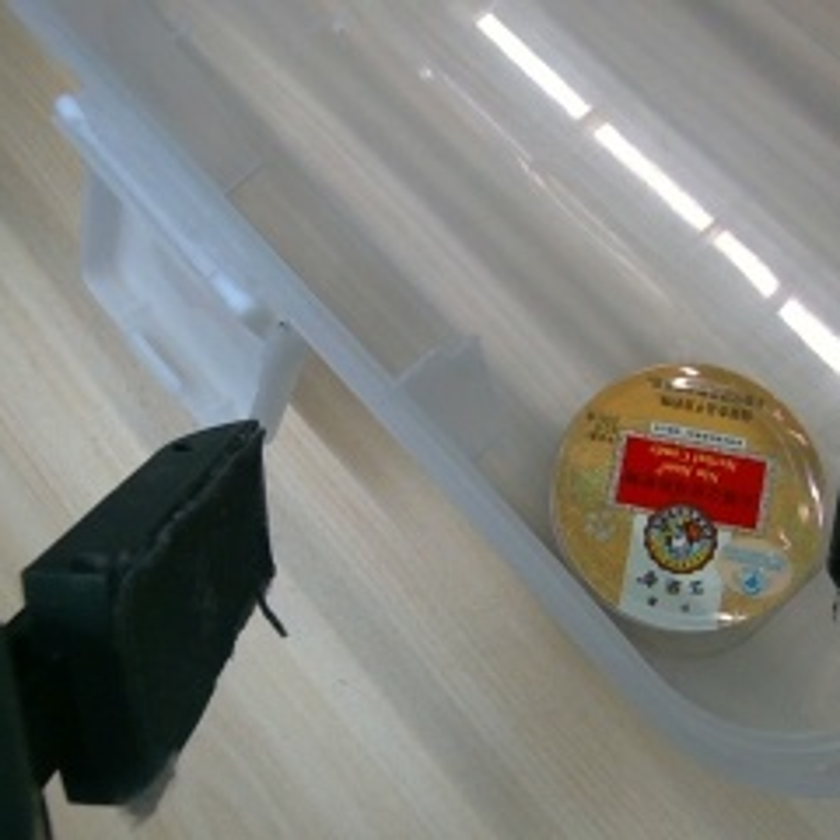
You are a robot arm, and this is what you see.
Would you mind estimating how wide the round gold candy tin is? Spell it out. Answer: Three inches.
how far away is the red label from the camera in this shot
Spell it out. Answer: Eight inches.
